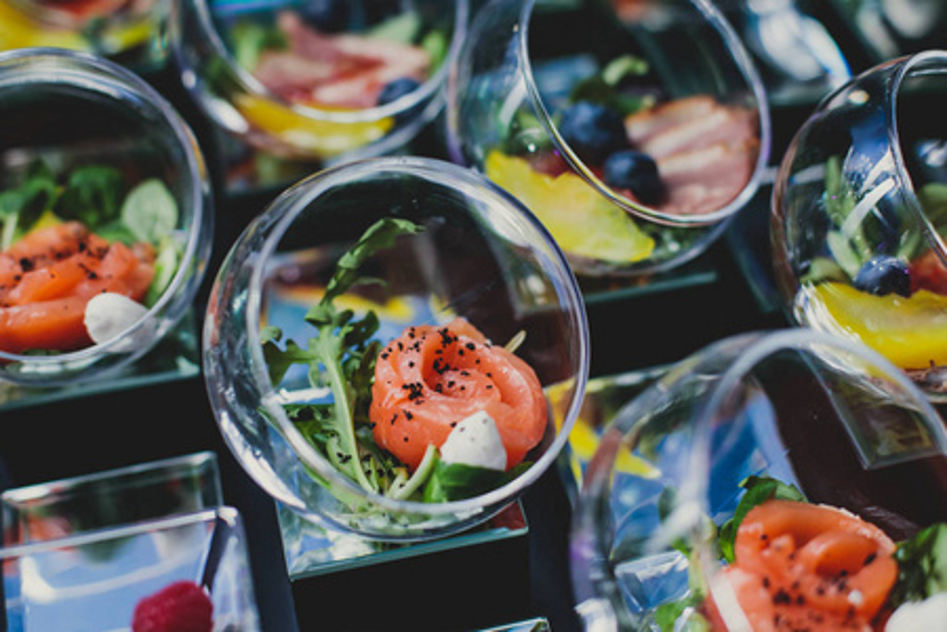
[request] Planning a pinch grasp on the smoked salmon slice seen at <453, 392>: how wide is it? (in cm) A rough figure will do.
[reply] around 4 cm
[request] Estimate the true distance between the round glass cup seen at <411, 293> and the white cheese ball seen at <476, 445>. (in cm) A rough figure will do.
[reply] around 6 cm
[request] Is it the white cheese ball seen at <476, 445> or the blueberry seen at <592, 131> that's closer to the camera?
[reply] the white cheese ball
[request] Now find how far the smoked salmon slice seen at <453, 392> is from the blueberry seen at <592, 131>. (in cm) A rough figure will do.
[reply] around 9 cm
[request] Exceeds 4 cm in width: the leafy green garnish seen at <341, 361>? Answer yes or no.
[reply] no
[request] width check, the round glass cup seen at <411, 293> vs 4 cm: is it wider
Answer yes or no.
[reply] yes
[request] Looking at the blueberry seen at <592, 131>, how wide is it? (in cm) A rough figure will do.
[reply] around 2 cm
